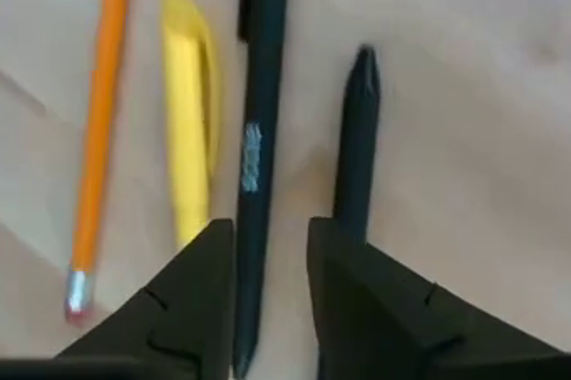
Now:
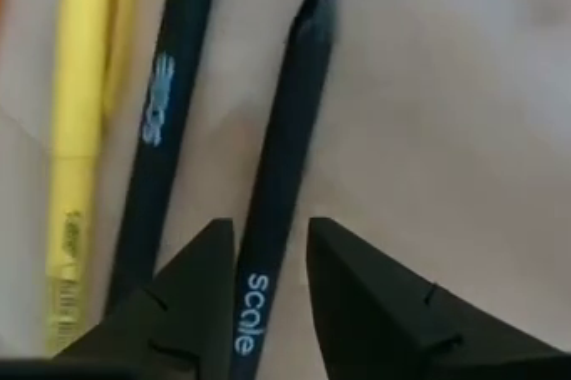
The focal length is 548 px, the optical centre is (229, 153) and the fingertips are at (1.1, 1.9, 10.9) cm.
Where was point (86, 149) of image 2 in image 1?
[198, 199]
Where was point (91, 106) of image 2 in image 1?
[200, 167]
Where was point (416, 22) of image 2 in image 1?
[445, 72]
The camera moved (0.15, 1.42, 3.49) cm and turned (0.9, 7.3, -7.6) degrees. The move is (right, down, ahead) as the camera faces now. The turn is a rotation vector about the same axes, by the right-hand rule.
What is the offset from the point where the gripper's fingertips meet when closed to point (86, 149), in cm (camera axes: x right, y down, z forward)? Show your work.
In image 1: (198, 199)
Lens distortion: small
Corrected for the turn = (198, 199) rotated by (-0.9, -7.3, 7.6) degrees = (121, 199)
Shift in y = 199 − 149 = 50 px
Pixels from centre = 199 − 153 = 46 px
Depth = (focal length × move down − pixels from centre × move ahead) ÷ shift = (548 × 1.42 − 46 × 3.49) ÷ 50 = (778.16 − 160.54) ÷ 50 = 617.62 ÷ 50 = 12.4 cm
Right of the camera = (x − centre x) × depth ÷ focal length = (86 − 229) × 12.4 ÷ 548 = -3.2 cm
Down from the camera = (y − centre y) × depth ÷ focal length = (149 − 153) × 12.4 ÷ 548 = -0.1 cm
Offset = (right, down, depth) − fingertips = (-3.2, -0.1, 12.4) − (1.1, 1.9, 10.9) = (-4.3, -2.0, 1.5) cm
Would the fingertips close on that exact spot? no
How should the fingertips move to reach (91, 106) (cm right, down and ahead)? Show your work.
In image 1: (200, 167)
Lens distortion: small
Corrected for the turn = (200, 167) rotated by (-0.9, -7.3, 7.6) degrees = (127, 167)
Shift in y = 167 − 106 = 61 px
Pixels from centre = 167 − 153 = 14 px
Depth = (focal length × move down − pixels from centre × move ahead) ÷ shift = (548 × 1.42 − 14 × 3.49) ÷ 61 = (778.16 − 48.86) ÷ 61 = 729.3 ÷ 61 = 12.0 cm
Right of the camera = (x − centre x) × depth ÷ focal length = (91 − 229) × 12.0 ÷ 548 = -3.0 cm
Down from the camera = (y − centre y) × depth ÷ focal length = (106 − 153) × 12.0 ÷ 548 = -1.0 cm
Offset = (right, down, depth) − fingertips = (-3.0, -1.0, 12.0) − (1.1, 1.9, 10.9) = (-4.1, -2.9, 1.1) cm
Would the fingertips close on that exact spot? no
